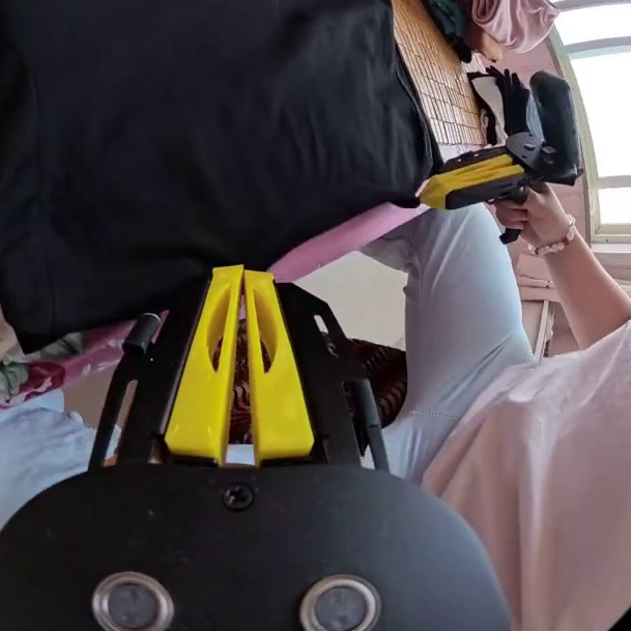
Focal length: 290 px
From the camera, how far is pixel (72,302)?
0.125 m, roughly.
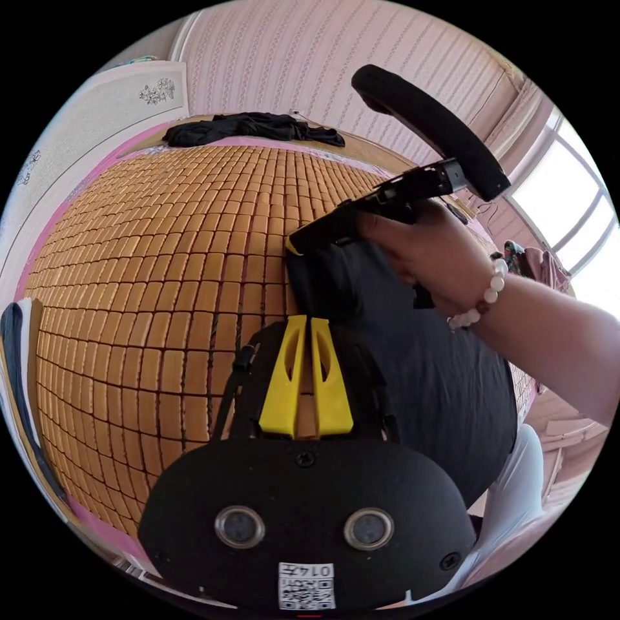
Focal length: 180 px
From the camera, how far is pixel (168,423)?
0.124 m, roughly.
